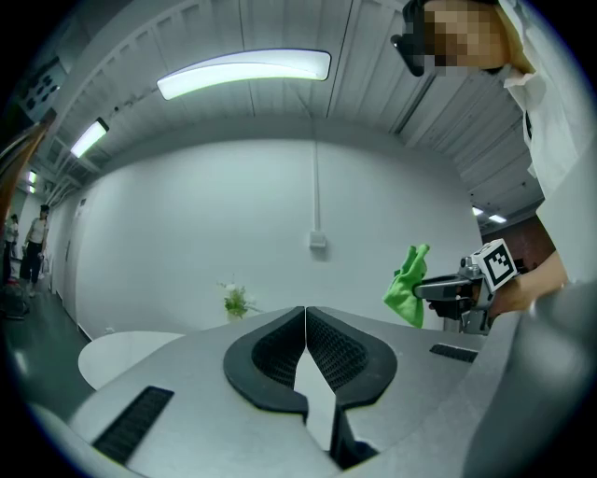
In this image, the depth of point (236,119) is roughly 1.05 metres.
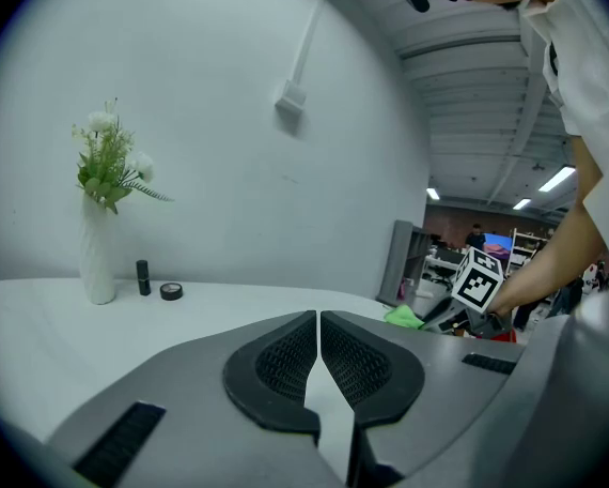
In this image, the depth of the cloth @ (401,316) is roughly 0.31 metres.
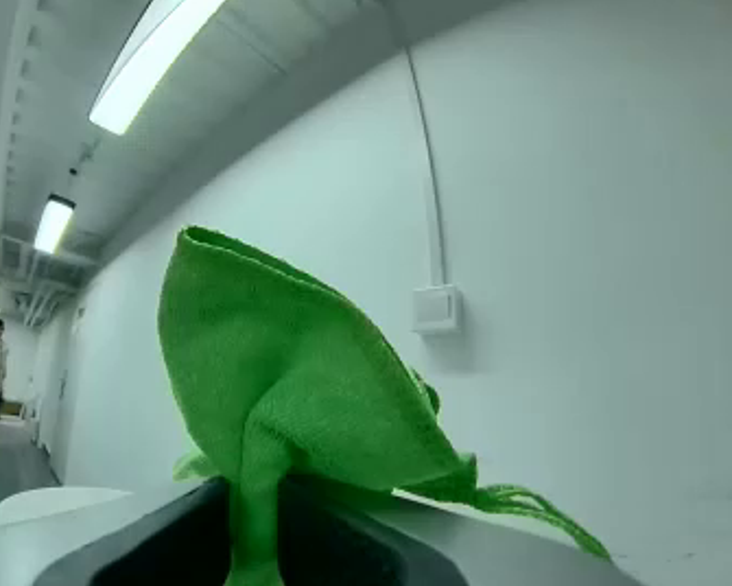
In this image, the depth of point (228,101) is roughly 1.52 metres.
